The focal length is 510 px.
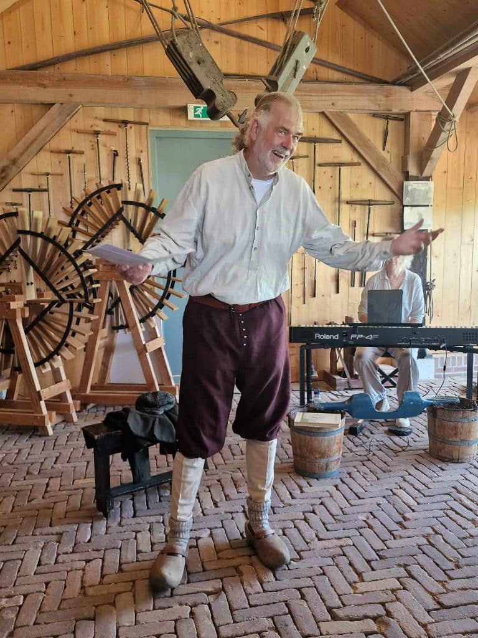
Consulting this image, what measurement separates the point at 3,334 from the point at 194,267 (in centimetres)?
257

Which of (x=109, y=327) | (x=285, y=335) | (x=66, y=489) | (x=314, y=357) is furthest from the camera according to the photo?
(x=314, y=357)

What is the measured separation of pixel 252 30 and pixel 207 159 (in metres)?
1.28

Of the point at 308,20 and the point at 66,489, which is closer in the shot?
the point at 66,489

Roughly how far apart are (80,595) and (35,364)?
2.31 m

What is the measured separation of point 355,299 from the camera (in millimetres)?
5340

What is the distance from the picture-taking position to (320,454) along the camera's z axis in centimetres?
295

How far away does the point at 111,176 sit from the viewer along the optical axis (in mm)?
4797

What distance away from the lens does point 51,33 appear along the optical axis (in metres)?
4.61

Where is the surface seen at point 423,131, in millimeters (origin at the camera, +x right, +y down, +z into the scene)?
(1889, -1921, 5184)

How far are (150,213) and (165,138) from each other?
3.49 feet

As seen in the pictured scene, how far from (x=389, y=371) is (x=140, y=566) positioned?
3500 millimetres

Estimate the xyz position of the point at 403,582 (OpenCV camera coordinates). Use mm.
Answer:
(661, 1058, 2033)

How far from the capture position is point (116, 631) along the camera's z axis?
1.79 m

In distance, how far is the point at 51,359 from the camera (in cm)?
395

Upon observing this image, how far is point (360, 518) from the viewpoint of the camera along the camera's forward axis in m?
2.54

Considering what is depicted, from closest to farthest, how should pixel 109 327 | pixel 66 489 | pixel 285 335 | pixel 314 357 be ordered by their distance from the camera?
pixel 285 335 < pixel 66 489 < pixel 109 327 < pixel 314 357

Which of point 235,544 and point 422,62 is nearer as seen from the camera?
point 235,544

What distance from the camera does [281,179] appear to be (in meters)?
2.02

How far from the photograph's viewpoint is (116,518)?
100 inches

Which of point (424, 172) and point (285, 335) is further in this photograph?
point (424, 172)

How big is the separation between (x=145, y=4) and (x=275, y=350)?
2.13 m

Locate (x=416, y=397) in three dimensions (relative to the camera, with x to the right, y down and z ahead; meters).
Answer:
(1.20, 0.53, 3.42)
